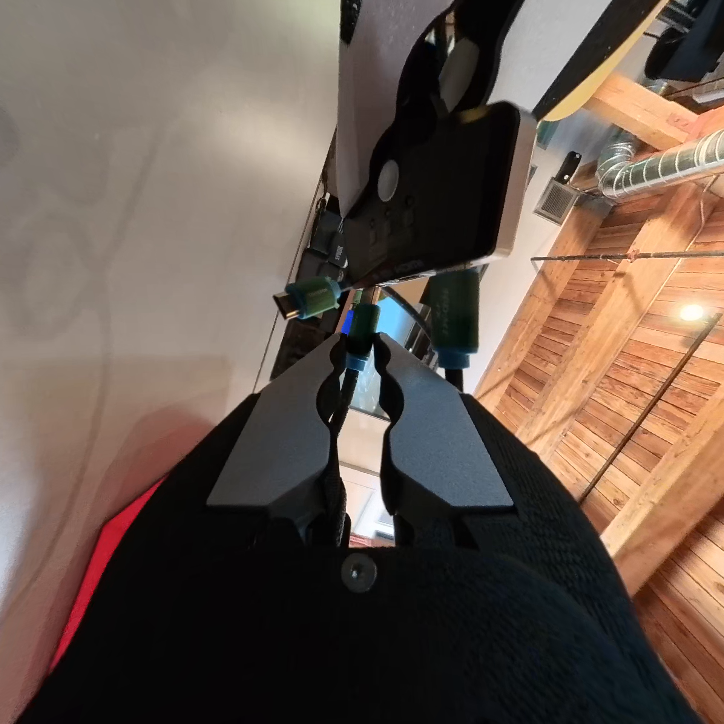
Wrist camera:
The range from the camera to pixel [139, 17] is 0.108 m.
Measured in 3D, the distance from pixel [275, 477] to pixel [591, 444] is 3.574 m.
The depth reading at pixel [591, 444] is 2.827 m.
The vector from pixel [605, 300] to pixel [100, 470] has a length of 3.574 m.
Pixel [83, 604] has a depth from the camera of 0.204 m.
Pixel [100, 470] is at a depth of 0.186 m.
